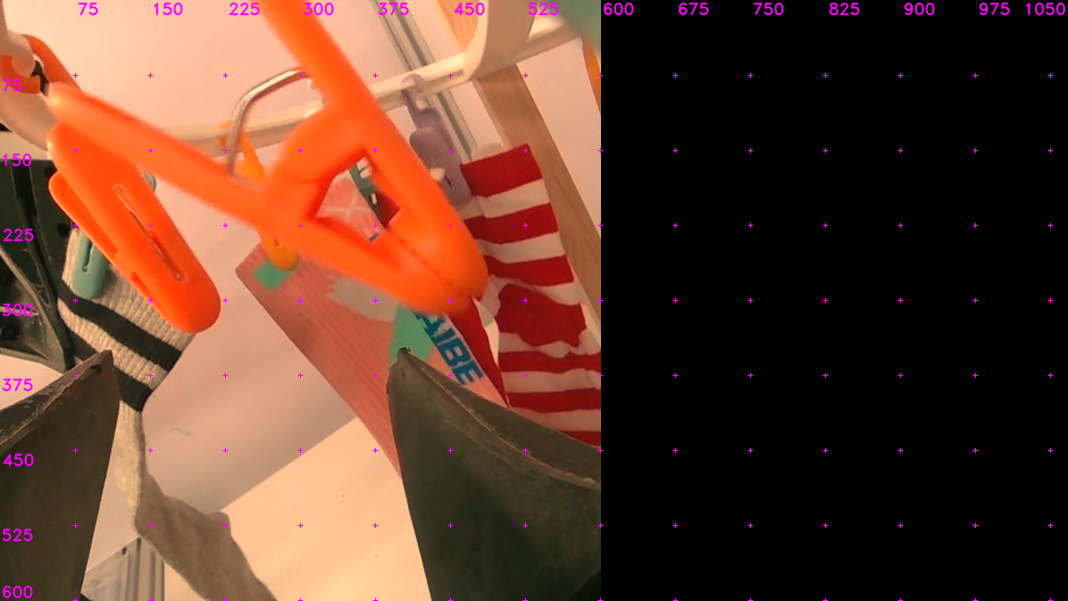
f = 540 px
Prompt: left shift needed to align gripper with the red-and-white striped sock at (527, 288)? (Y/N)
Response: N.

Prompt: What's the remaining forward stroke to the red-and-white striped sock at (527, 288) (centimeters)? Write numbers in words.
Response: Eleven centimetres.

